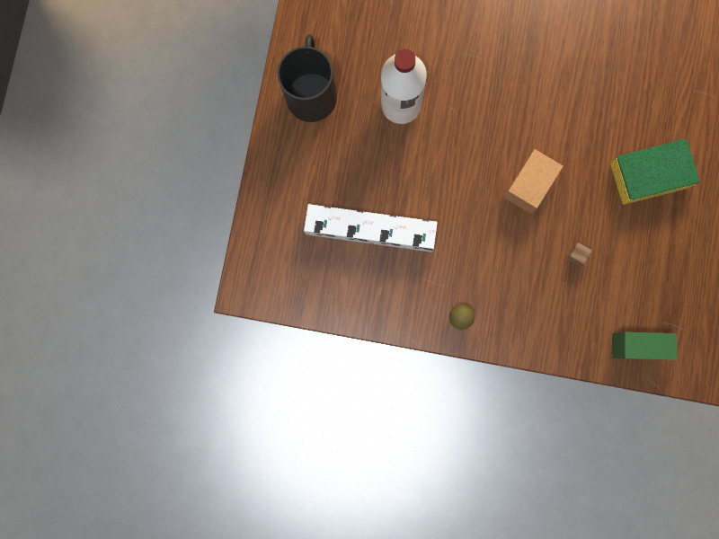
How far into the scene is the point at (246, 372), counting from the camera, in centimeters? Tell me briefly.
207.0 cm from the camera.
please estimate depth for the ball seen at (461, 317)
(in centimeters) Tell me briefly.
Looks like 110.2 cm.
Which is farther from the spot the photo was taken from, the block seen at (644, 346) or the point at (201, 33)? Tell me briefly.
The point at (201, 33) is more distant.
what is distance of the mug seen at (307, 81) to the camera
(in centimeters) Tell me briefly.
It's roughly 119.2 cm from the lens.
